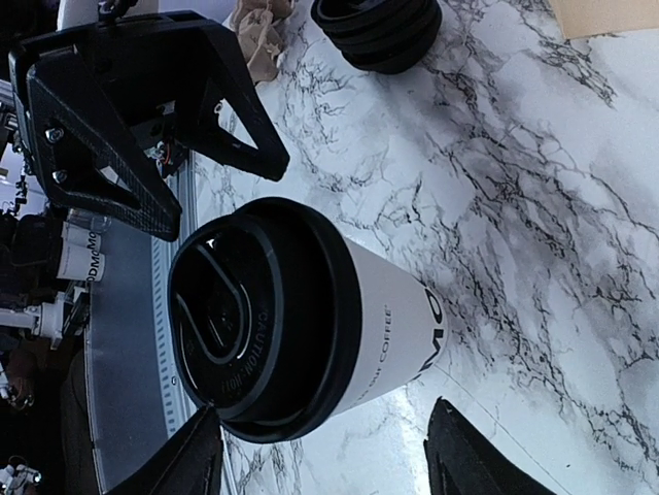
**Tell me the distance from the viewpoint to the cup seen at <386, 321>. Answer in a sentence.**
I'd estimate 11.6 cm.

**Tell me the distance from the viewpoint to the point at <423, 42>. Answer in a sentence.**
I'd estimate 22.0 cm.

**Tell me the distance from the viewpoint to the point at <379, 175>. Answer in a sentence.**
I'd estimate 24.6 cm.

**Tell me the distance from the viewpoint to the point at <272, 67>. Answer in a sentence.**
I'd estimate 35.7 cm.

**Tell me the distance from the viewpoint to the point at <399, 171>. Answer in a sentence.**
I'd estimate 23.5 cm.

